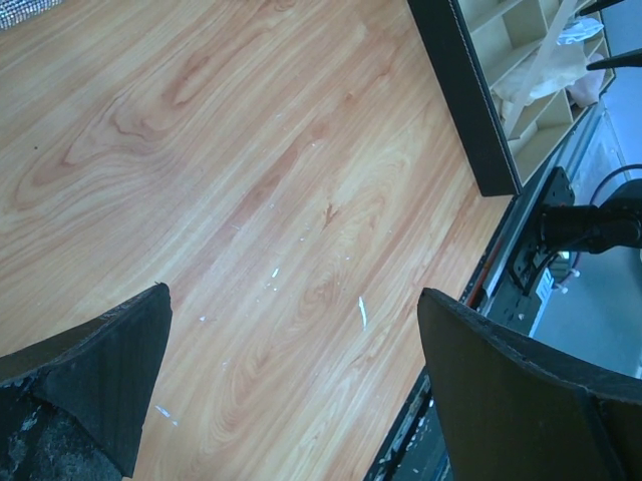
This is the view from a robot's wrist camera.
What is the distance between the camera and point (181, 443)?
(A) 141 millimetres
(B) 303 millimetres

(B)

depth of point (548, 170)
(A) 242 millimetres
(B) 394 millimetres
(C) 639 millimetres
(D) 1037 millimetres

(C)

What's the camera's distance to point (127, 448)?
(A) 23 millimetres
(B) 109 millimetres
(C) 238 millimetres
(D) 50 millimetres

(B)

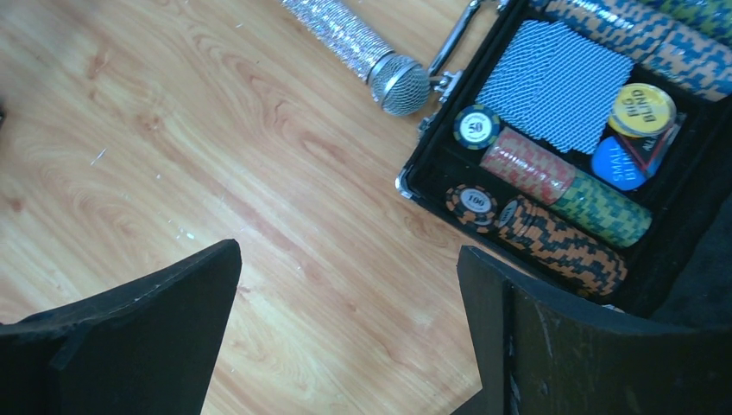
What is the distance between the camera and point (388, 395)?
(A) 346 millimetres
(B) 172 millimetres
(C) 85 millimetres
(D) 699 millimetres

(A)

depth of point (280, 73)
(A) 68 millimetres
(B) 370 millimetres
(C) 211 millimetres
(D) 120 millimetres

(B)

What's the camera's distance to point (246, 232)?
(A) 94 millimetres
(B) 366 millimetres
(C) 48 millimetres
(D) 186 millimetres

(B)

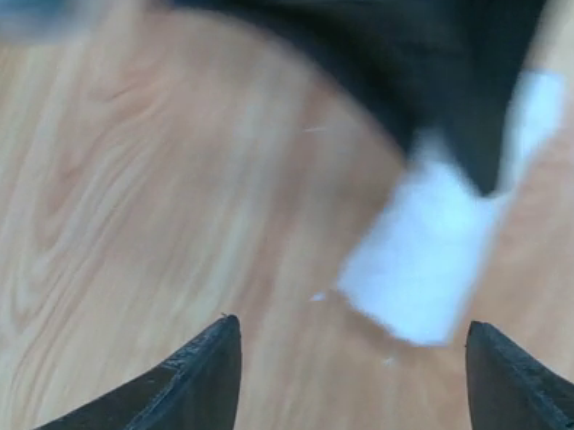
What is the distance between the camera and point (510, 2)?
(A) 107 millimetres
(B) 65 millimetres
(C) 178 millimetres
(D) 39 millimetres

(C)

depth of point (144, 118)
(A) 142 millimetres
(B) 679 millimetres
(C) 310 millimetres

(C)

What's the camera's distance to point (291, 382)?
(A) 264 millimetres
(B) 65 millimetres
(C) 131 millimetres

(A)

